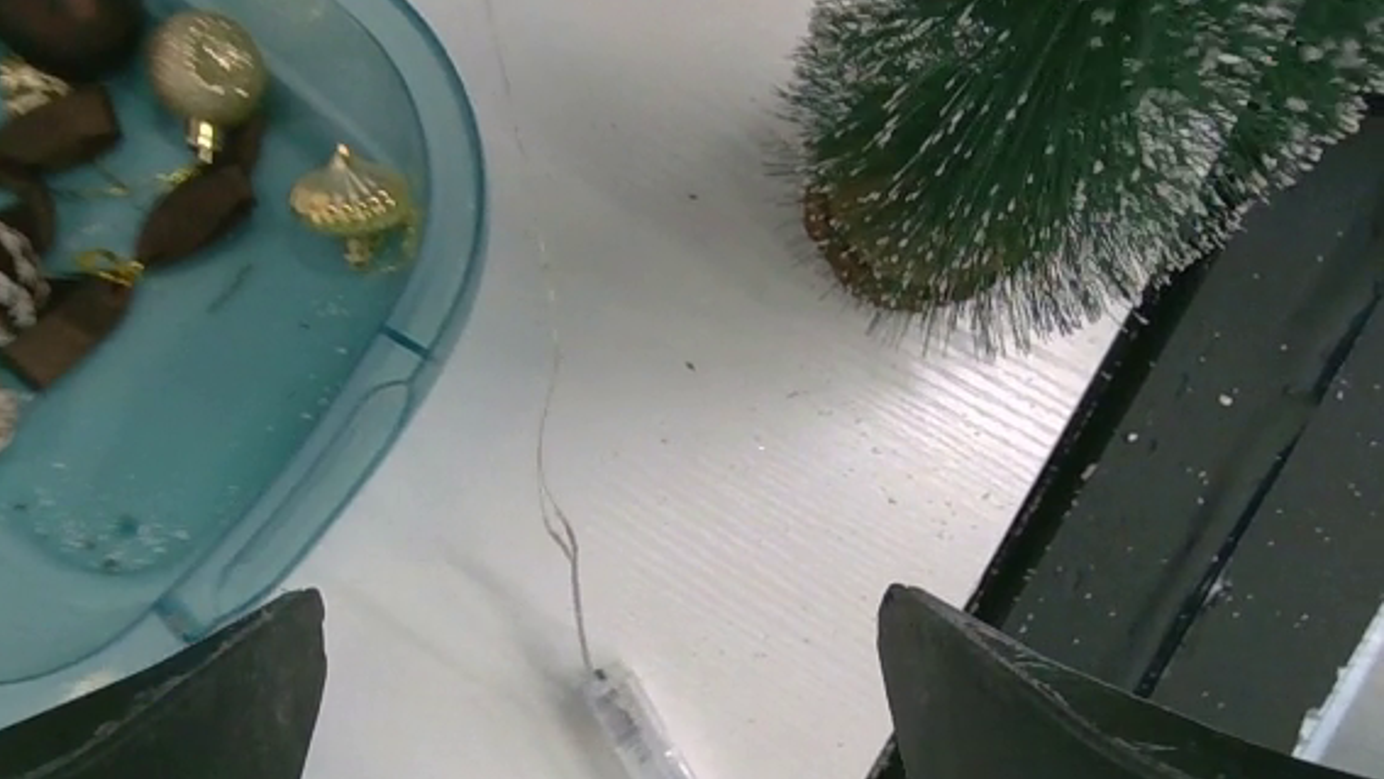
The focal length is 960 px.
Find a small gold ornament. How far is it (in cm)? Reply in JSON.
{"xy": [355, 203], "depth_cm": 31.6}
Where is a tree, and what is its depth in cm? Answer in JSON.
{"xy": [1050, 96], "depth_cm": 18.3}
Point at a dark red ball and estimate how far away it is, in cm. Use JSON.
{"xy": [69, 10], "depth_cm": 30.7}
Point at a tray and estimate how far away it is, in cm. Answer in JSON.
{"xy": [159, 487], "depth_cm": 34.2}
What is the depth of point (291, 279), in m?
0.344
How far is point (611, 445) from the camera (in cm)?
34.8
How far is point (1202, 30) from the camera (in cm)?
15.7
